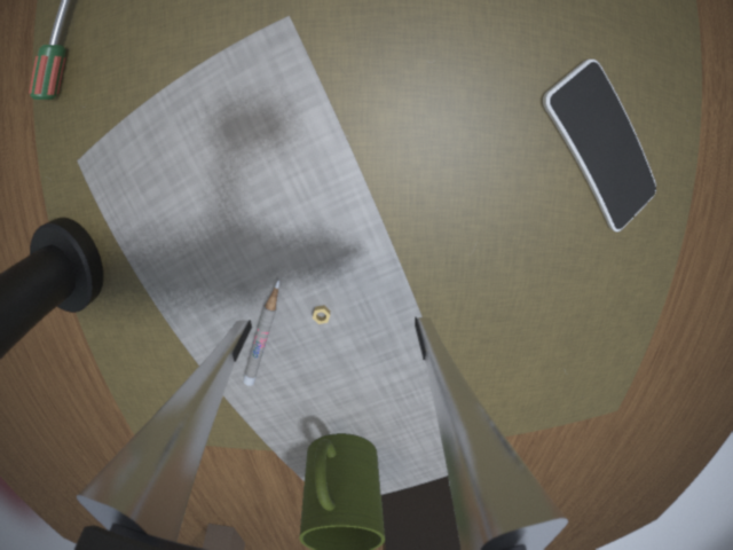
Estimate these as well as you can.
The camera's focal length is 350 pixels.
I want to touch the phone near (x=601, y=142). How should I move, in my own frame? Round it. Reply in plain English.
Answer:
The TCP reaches the phone near (x=601, y=142) after a tool-frame translation of 0.21 m right, 0.09 m up and 0.11 m forward.
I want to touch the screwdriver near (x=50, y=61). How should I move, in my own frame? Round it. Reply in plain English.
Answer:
The TCP reaches the screwdriver near (x=50, y=61) after a tool-frame translation of 0.23 m left, 0.18 m up and 0.08 m forward.
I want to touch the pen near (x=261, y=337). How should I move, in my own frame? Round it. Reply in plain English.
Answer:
The TCP reaches the pen near (x=261, y=337) after a tool-frame translation of 0.07 m left, 0.07 m down and 0.09 m forward.
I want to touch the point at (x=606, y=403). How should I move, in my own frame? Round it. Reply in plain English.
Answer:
The TCP reaches the point at (x=606, y=403) after a tool-frame translation of 0.33 m right, 0.22 m down and 0.12 m forward.
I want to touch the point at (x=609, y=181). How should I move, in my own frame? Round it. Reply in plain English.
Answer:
The TCP reaches the point at (x=609, y=181) after a tool-frame translation of 0.22 m right, 0.06 m up and 0.11 m forward.
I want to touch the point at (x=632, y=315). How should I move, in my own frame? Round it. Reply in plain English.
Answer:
The TCP reaches the point at (x=632, y=315) after a tool-frame translation of 0.31 m right, 0.08 m down and 0.12 m forward.
